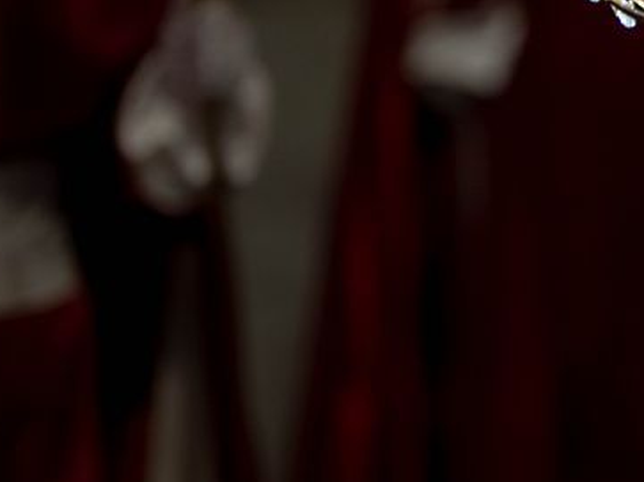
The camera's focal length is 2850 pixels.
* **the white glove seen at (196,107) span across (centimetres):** 10
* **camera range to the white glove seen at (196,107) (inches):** 74
